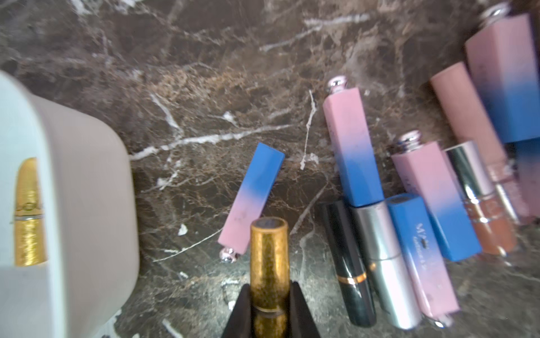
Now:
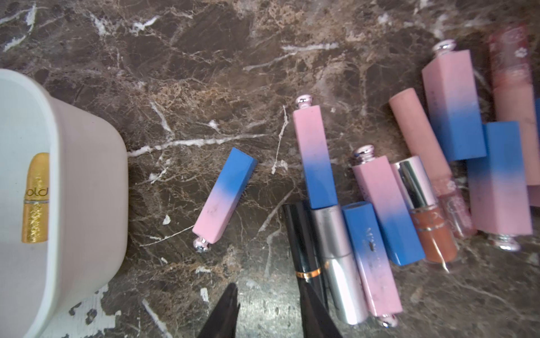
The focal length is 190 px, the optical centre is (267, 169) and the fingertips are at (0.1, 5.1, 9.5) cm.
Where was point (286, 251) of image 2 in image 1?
[321, 253]
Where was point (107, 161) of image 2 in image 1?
[106, 167]
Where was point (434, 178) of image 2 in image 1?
[489, 163]
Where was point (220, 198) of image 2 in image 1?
[248, 203]
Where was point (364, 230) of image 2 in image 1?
[414, 227]
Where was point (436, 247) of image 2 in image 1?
[494, 239]
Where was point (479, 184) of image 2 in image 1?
[534, 167]
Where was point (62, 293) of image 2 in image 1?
[74, 329]
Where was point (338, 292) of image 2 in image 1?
[387, 295]
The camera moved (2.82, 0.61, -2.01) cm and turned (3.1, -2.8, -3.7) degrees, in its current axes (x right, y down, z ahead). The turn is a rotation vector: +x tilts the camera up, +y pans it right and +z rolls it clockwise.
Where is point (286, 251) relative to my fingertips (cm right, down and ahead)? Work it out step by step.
Same point in image 1: (321, 253)
Lens distortion: small
Corrected for the turn = (321, 253) rotated by (-3.1, 2.8, 3.7) degrees = (327, 271)
Disparity in x = 327 - 286 = 41 px
Pixels from centre = 327 - 267 = 60 px
Depth = (focal length * move right - pixels from centre * move ahead) / disparity = (190 * 2.82 - 60 * (-2.01)) / 41 = (535.8 - (-120.6)) / 41 = 656.4 / 41 = 16.0 cm
Right of the camera ≈ 1.5 cm
Down from the camera ≈ 6.4 cm
Offset = (right, down, depth) - fingertips = (1.5, 6.4, 16.0) - (0.1, 5.1, 9.5) = (1.4, 1.3, 6.5) cm
Would closing now pinch that exact spot? no
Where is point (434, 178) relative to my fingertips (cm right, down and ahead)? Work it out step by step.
Same point in image 1: (489, 163)
Lens distortion: small
Corrected for the turn = (489, 163) rotated by (-3.1, 2.8, 3.7) degrees = (512, 189)
Disparity in x = 512 - 434 = 78 px
Pixels from centre = 512 - 267 = 245 px
Depth = (focal length * move right - pixels from centre * move ahead) / disparity = (190 * 2.82 - 245 * (-2.01)) / 78 = (535.8 - (-492.45)) / 78 = 1028.25 / 78 = 13.2 cm
Right of the camera = (x - centre x) * depth / focal length = (434 - 267) * 13.2 / 190 = 11.6 cm
Down from the camera = (y - centre y) * depth / focal length = (178 - 169) * 13.2 / 190 = 0.6 cm
Offset = (right, down, depth) - fingertips = (11.6, 0.6, 13.2) - (0.1, 5.1, 9.5) = (11.5, -4.5, 3.7) cm
Would closing now pinch that exact spot? no
